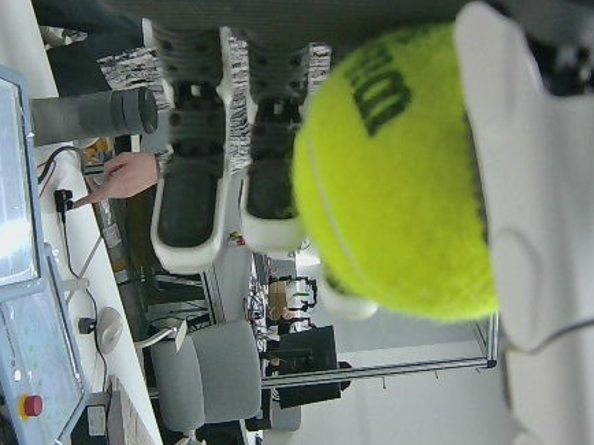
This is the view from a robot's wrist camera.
Seen from the camera, the ball near (392, 173) lies at a depth of 9.9 cm.
The distance from the camera to the surface at (58, 180) is 120.2 cm.
From where the picture was taken, the surface at (552, 264) is about 7.6 cm away.
Comparing how far the surface at (416, 143) and the surface at (18, 36) are from the camera, the nearer is the surface at (416, 143).
The surface at (319, 197) lies at a distance from the ball near (392, 173) of about 1.5 cm.
The surface at (319, 197) appears at a camera distance of 10.9 cm.
In the real scene, the surface at (416, 143) and the surface at (582, 226) are separated by 3.0 cm, point to point.
From the look of it, the surface at (586, 47) is 7.0 cm from the camera.
